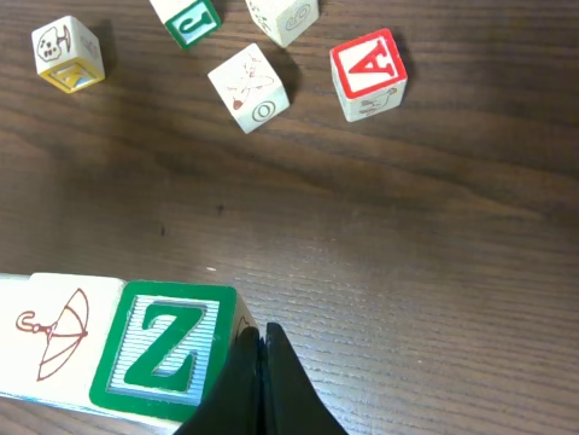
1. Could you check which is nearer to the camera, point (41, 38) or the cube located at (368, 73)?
The cube located at (368, 73)
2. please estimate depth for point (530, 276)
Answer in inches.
7.7 inches
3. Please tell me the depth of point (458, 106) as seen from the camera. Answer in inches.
8.3 inches
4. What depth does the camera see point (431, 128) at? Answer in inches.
8.3 inches
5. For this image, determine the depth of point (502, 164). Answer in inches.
8.0 inches
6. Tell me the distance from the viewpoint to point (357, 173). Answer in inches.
8.4 inches
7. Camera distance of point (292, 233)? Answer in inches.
8.5 inches
